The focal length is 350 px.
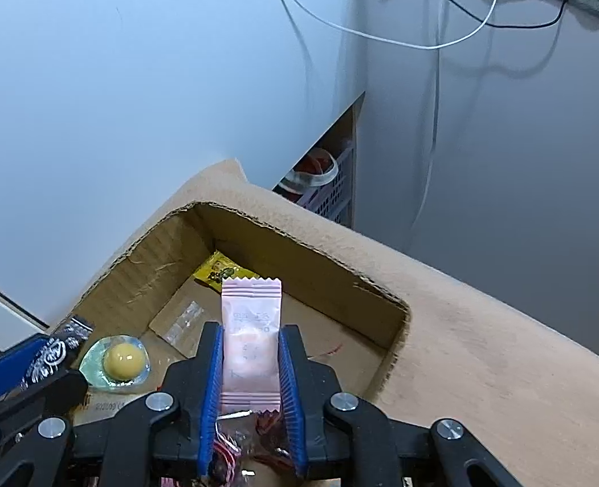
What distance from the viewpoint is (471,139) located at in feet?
1.824

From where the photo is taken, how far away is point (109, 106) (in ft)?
0.751

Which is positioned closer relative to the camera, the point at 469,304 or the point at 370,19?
the point at 469,304

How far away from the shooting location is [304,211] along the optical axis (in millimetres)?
296

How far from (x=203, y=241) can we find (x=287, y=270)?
0.074 m

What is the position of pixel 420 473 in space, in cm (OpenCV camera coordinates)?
(3.1, 5.3, 6.6)

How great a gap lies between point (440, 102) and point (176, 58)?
45.9cm

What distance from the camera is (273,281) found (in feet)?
0.443

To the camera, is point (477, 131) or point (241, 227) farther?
point (477, 131)

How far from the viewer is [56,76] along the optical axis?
0.178 metres

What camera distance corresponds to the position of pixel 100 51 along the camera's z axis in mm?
199

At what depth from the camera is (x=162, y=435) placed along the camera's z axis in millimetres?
65

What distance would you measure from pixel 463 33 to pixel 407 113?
20.3 cm

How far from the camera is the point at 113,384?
0.189 metres

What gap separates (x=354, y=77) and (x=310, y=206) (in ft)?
0.857

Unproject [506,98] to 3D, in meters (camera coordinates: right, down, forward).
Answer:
(0.340, -0.225, 0.456)

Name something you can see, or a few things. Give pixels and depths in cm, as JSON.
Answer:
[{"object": "open brown cardboard box", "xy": [363, 305], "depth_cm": 19.5}, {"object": "pale pink sachet", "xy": [251, 336], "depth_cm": 12.4}]
